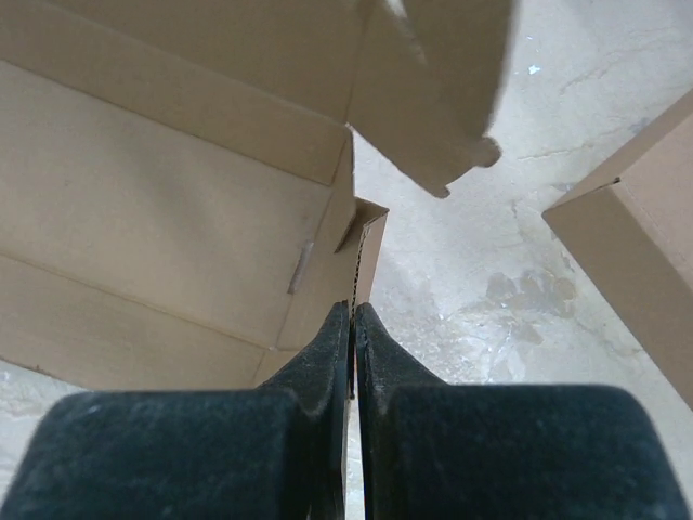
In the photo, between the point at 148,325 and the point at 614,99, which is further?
the point at 614,99

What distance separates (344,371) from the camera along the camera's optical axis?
8.9cm

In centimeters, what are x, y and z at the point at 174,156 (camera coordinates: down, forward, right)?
(-5.9, 22.8, -9.6)

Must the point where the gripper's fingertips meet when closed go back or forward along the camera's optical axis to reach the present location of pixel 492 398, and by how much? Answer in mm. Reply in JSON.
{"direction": "back", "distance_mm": 116}

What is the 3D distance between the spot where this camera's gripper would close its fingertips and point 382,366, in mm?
62

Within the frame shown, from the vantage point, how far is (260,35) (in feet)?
0.555

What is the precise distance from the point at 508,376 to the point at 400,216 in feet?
0.369

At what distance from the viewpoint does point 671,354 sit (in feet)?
0.798

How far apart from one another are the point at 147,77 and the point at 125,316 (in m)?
0.119

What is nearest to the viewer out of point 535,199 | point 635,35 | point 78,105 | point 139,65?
point 139,65

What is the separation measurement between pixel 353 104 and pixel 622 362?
22.2 cm

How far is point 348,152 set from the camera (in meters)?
0.202

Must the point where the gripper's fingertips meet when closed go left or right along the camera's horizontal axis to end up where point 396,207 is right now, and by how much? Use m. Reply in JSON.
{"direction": "right", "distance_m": 0.026}

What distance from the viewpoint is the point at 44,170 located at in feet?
0.717

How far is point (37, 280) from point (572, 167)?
0.314m

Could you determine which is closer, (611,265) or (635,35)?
(611,265)

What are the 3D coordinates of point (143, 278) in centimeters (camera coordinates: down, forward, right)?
(0.7, 21.9, -10.9)

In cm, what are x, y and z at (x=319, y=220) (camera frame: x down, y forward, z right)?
(-2.5, 23.2, -1.8)

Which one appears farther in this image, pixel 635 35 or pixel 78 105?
pixel 635 35

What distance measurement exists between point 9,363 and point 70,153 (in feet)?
0.364

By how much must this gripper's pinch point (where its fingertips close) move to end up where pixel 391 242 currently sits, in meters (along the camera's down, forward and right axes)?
(-0.029, 0.097, 0.023)

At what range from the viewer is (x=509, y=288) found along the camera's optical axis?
0.254 metres

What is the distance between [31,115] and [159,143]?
0.218ft

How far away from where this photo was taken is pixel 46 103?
0.222 metres

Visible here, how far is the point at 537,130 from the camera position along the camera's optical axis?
272mm

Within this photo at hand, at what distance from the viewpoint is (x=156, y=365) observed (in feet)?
0.699

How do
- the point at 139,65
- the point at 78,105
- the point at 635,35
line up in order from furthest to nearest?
the point at 635,35 → the point at 78,105 → the point at 139,65
